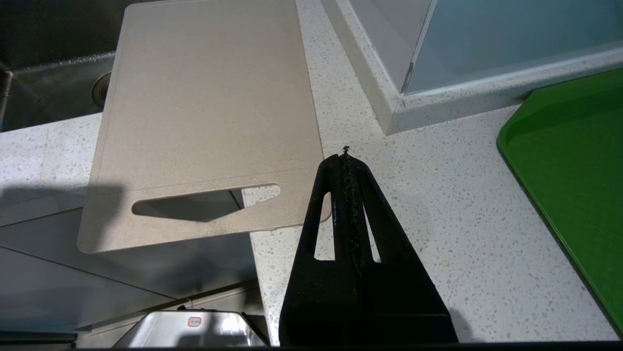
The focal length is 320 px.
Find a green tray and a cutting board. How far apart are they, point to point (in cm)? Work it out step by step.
Green tray: at (561, 134), depth: about 35.1 cm
Cutting board: at (208, 129), depth: about 35.7 cm
Difference in the image plane: about 39.8 cm
Depth difference = 35.7 - 35.1 = 0.6 cm
Distance = sqrt(difference in the image plane^2 + depth difference^2) = sqrt(39.8^2 + 0.6^2) = 39.8 cm
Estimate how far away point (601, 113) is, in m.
0.363
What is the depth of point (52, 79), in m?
0.683
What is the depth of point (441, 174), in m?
0.331
